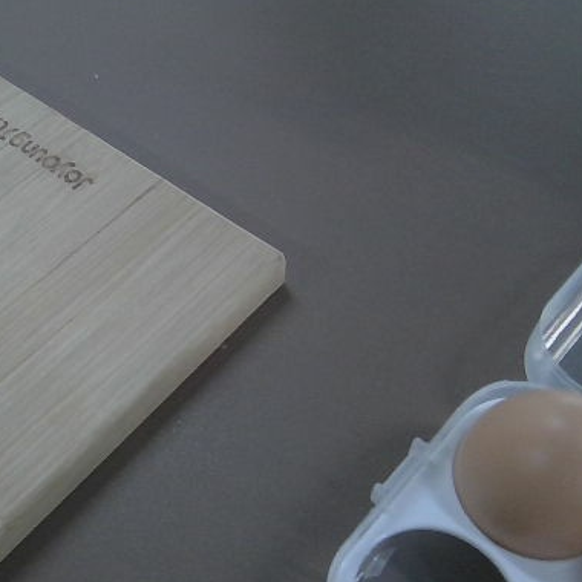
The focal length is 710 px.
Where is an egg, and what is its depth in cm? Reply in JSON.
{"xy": [547, 461], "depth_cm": 17.5}
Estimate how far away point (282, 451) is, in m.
0.242
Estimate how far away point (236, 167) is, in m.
0.317
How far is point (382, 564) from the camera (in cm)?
21.5
